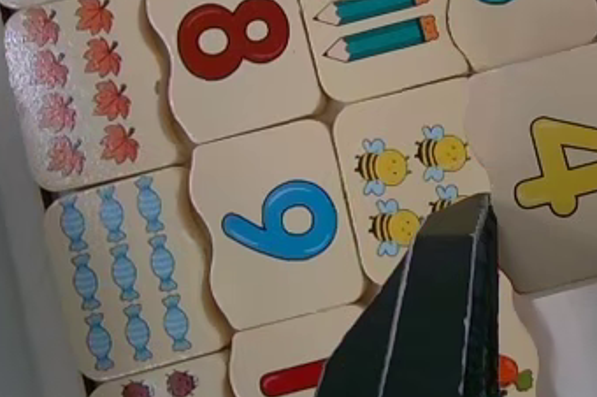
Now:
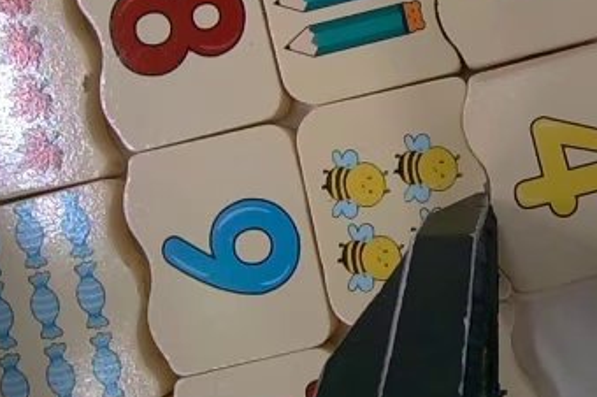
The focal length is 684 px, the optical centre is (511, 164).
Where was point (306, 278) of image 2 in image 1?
[342, 245]
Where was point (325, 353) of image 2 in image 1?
[358, 309]
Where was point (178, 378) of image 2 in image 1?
[235, 332]
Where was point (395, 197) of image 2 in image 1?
[416, 177]
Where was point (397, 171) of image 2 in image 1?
[417, 155]
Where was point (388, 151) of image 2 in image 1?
[409, 140]
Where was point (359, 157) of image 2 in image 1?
[385, 144]
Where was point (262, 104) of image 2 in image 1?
[303, 103]
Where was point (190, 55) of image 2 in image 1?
[244, 62]
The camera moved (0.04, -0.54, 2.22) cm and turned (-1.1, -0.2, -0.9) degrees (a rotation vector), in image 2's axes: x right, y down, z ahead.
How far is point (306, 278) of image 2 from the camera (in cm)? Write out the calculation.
Same point in image 1: (342, 245)
Lens distortion: small
Corrected for the turn = (342, 245) rotated by (1.1, 0.2, 0.9) degrees = (344, 229)
Shift in y = 229 - 278 = -49 px
Pixels from centre = 229 - 164 = 65 px
Depth = (focal length · move down - pixels from centre · move ahead) / shift = (684 · (-0.54) - 65 · 2.22) / (-49) = (-369.36 - 144.3) / (-49) = -513.66 / (-49) = 10.5 cm
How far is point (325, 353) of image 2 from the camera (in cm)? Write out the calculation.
Same point in image 1: (358, 309)
Lens distortion: small
Corrected for the turn = (358, 309) rotated by (1.1, 0.2, 0.9) degrees = (359, 293)
Shift in y = 293 - 353 = -60 px
Pixels from centre = 293 - 164 = 129 px
Depth = (focal length · move down - pixels from centre · move ahead) / shift = (684 · (-0.54) - 129 · 2.22) / (-60) = (-369.36 - 286.38) / (-60) = -655.74 / (-60) = 10.9 cm
